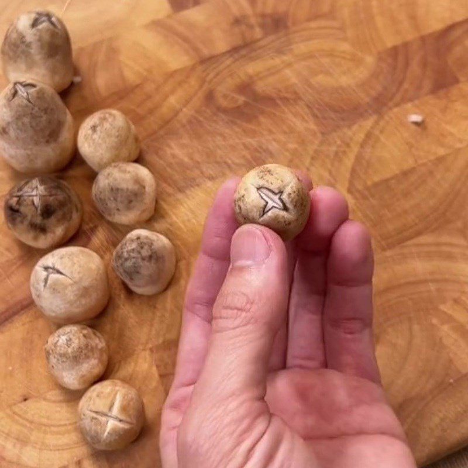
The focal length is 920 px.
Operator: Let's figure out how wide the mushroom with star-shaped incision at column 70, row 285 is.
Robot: about 3.3cm
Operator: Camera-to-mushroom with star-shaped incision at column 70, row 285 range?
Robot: about 39.1cm
